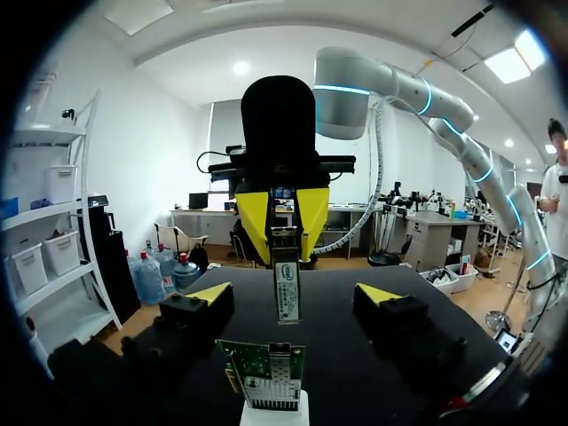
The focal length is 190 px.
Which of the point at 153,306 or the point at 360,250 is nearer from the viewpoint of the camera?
the point at 153,306

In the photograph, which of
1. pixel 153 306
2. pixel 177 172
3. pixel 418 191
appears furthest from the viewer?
pixel 418 191

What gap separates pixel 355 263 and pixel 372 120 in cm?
230.9

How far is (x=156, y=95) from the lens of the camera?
5.105 feet

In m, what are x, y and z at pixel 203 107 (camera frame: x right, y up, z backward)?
(-1.618, 1.985, -2.691)

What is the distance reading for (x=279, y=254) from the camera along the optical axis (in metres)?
0.119

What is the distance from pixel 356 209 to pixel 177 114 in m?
2.986

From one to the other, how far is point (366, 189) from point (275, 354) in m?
2.950

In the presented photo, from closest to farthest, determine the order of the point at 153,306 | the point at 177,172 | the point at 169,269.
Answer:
the point at 153,306
the point at 169,269
the point at 177,172

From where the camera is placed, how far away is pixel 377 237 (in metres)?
2.401

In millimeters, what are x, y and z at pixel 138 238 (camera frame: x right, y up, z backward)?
(-1803, -250, -1630)

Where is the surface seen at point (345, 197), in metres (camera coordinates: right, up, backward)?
(0.816, 0.301, -2.793)

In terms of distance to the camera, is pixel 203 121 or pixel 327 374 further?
pixel 203 121

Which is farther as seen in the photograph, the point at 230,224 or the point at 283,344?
the point at 230,224

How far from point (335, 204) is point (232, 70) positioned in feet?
7.682

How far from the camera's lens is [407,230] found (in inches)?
69.27

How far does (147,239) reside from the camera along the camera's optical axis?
5.880 ft

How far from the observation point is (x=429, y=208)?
7.637ft

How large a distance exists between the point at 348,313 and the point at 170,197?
2761 mm

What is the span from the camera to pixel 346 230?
2490 millimetres

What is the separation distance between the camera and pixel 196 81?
1789mm

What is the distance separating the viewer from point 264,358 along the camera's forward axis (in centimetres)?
11.4

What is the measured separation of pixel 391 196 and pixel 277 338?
7.393 feet
